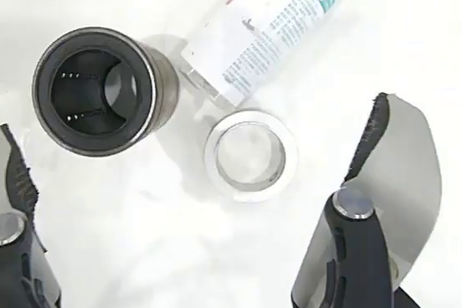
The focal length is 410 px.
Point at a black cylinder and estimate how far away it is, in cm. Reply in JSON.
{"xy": [97, 76], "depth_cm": 19.7}
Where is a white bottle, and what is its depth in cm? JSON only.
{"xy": [243, 42], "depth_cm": 18.4}
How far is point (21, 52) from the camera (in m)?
0.24
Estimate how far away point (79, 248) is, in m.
0.24
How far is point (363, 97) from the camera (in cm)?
21.9
